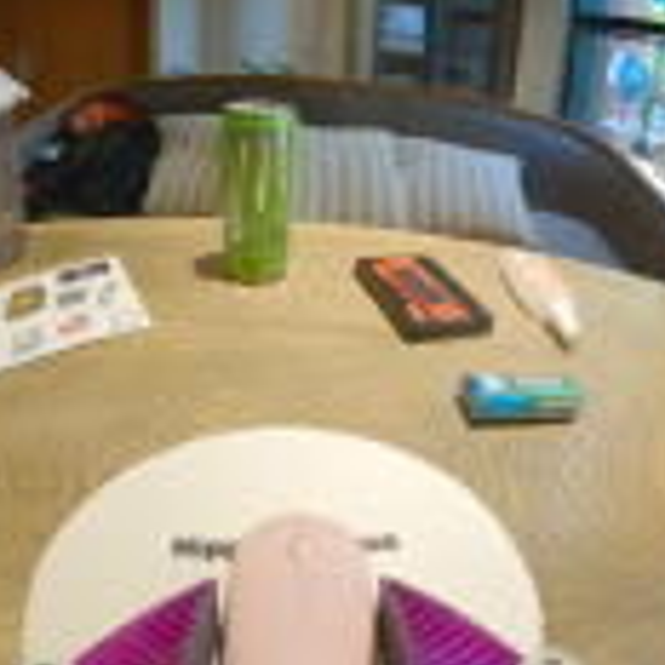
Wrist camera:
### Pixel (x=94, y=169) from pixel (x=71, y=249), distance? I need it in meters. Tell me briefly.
A string stretched from pixel (x=94, y=169) to pixel (x=71, y=249) would measure 0.790 meters.

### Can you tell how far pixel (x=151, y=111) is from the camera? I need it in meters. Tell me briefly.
Pixel (x=151, y=111) is at a depth of 1.373 meters.

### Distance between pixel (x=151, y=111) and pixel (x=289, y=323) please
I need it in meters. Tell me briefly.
From pixel (x=151, y=111) to pixel (x=289, y=323) it is 1.312 meters.

